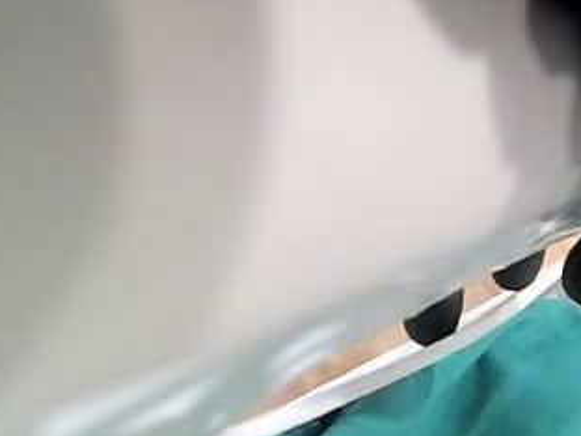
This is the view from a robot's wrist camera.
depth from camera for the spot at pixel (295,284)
approx. 0.056 m
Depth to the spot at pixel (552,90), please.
approx. 0.059 m
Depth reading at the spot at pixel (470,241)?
approx. 0.066 m
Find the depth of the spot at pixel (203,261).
approx. 0.051 m
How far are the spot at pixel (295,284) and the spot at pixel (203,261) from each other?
approx. 0.009 m
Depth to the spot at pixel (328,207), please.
approx. 0.053 m
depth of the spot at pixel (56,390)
approx. 0.051 m
